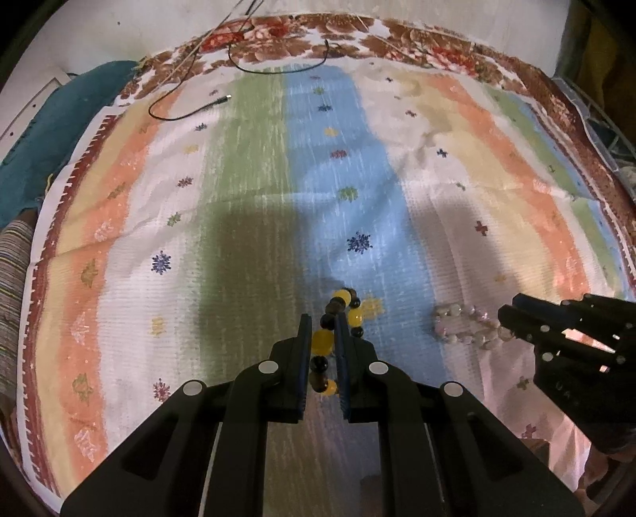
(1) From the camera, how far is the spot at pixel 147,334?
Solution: roughly 170mm
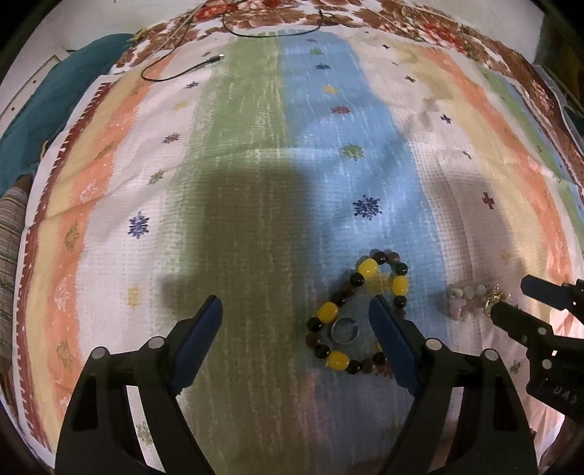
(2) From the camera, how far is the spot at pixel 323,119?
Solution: roughly 200mm
